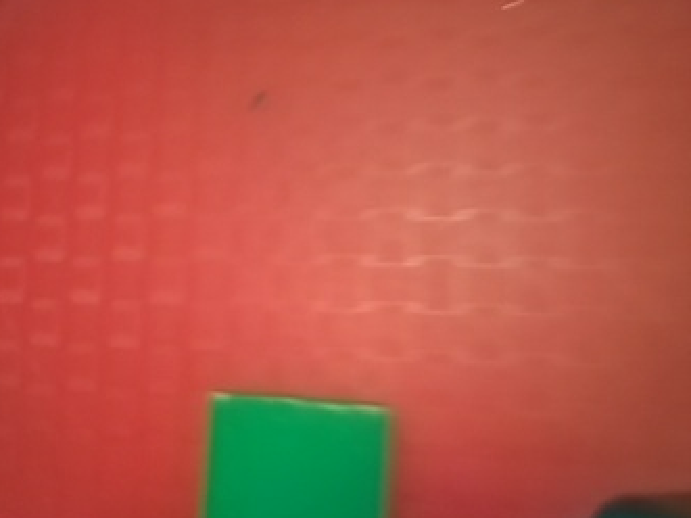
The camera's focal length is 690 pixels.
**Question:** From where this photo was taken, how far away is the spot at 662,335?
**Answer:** 11.5 centimeters

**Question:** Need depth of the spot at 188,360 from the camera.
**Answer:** 12.3 centimeters

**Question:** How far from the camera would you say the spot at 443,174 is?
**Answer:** 12.4 centimeters

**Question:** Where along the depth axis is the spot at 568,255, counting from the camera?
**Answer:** 11.9 centimeters

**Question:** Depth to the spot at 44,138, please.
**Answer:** 13.4 centimeters

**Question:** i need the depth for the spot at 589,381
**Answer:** 11.5 centimeters

